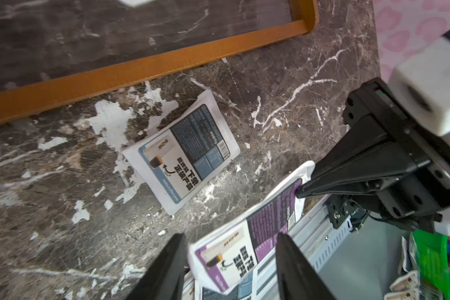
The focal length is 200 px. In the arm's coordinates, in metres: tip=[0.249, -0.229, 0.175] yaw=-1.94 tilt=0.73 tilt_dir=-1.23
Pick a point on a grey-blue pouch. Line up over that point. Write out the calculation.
Grey-blue pouch: pixel (188, 153)
Spot straight below the gripper: (154, 178)
Gap right in the image ~ 0.040 m
Gap up in the image ~ 0.025 m
Image right, in the arm's axes = (cos(yaw), sin(yaw)) = (cos(-1.94), sin(-1.94)) = (-0.361, -0.933)
Image up, in the arm's axes = (-sin(yaw), cos(yaw)) = (0.933, -0.361)
Move = gap right * image right + gap up * image up = 0.040 * (-0.361, -0.933) + 0.025 * (0.933, -0.361) = (0.009, -0.046) m
Goal = tip + move = (0.249, -0.229) + (0.009, -0.046) = (0.258, -0.275) m
Length of the move = sqrt(0.009**2 + (-0.046)**2) = 0.047 m
Lined up to begin with (within 0.02 m)? 0.047 >= 0.02, so no
